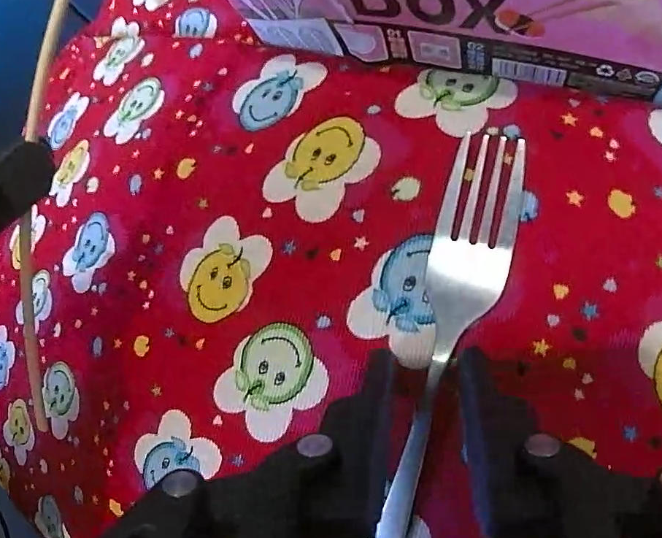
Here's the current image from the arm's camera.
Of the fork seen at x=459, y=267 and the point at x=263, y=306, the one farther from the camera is the point at x=263, y=306.
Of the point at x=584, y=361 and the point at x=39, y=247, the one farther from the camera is the point at x=39, y=247.
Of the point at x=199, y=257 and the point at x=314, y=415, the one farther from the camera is the point at x=199, y=257.
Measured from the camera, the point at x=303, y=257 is 14.8cm away.
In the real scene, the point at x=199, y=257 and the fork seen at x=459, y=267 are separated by 9.7cm, point to point.
